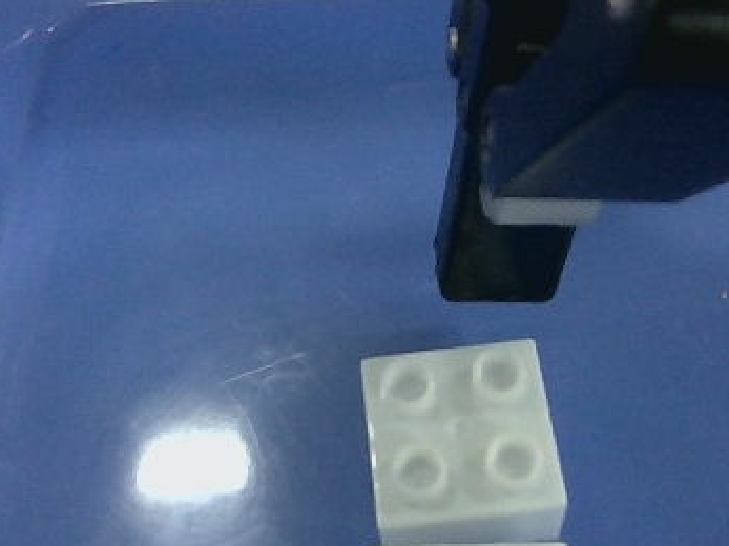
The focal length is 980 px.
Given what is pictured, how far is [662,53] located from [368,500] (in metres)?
0.124

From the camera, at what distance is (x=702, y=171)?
0.099m

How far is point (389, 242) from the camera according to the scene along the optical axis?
0.211 m

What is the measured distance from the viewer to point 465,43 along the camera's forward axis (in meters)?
0.137

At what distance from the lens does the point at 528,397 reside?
0.168m

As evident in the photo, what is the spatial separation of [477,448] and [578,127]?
84mm

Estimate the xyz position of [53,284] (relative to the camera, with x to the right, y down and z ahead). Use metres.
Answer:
(-0.067, 0.003, 0.214)

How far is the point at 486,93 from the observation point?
0.134 meters

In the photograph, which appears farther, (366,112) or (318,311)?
(366,112)

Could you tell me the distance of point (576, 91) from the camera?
0.090 m

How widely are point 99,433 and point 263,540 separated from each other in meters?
0.041

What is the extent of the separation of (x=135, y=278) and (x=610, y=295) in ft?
0.331

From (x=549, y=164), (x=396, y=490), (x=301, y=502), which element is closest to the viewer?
(x=549, y=164)

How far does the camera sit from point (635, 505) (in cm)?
17.6

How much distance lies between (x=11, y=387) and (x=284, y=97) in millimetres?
91

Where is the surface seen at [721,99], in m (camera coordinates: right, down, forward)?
(0.029, -0.014, 0.079)

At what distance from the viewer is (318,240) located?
213 millimetres

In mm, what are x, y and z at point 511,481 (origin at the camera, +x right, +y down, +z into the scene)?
(24, 35, 159)

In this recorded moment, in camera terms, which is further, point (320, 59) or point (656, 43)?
point (320, 59)

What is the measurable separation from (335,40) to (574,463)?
122 mm

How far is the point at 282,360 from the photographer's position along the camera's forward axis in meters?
0.199

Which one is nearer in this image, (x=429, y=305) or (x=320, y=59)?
(x=429, y=305)

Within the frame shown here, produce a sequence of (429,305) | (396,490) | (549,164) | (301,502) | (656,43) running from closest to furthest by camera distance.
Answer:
(656,43) → (549,164) → (396,490) → (301,502) → (429,305)
